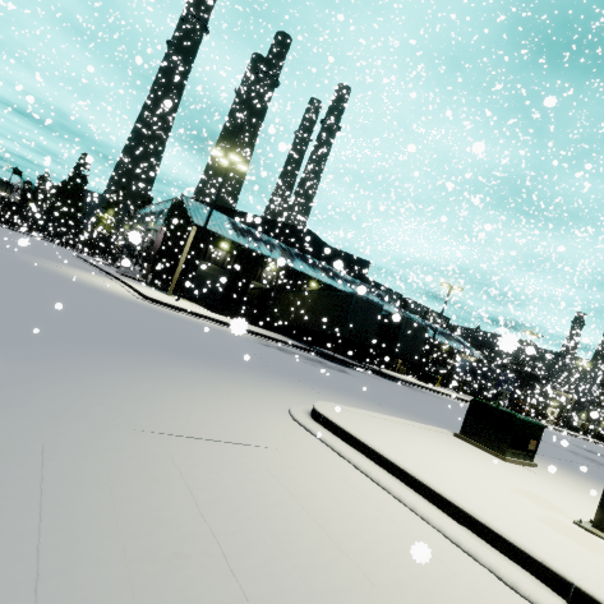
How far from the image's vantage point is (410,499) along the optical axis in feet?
15.5

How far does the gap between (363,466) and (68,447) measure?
139 inches

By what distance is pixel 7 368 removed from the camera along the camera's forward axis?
4.90m

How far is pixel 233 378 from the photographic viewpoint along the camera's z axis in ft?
29.6

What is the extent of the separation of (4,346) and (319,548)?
16.4 ft

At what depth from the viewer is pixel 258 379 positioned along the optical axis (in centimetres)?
995

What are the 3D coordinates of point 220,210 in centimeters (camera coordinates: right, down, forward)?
(-690, -789, 3653)

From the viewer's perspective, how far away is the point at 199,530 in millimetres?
2887

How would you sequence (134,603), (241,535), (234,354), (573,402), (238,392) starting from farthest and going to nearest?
1. (573,402)
2. (234,354)
3. (238,392)
4. (241,535)
5. (134,603)

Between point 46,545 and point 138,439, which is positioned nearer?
point 46,545

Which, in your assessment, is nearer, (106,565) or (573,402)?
(106,565)

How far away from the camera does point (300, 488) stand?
4194mm

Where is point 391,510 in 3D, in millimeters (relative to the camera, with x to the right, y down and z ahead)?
(1011, 2329, 4397)

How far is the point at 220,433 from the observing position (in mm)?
5084

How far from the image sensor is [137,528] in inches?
107

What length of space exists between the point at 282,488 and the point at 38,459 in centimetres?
210

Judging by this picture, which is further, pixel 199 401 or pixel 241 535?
pixel 199 401

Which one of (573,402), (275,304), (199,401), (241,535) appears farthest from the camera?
(573,402)

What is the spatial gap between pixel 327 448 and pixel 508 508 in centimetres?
258

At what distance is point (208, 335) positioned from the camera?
633 inches

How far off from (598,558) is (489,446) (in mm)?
5039

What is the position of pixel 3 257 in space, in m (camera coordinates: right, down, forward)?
(-12.30, -1.80, 18.13)

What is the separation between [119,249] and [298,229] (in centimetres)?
2872
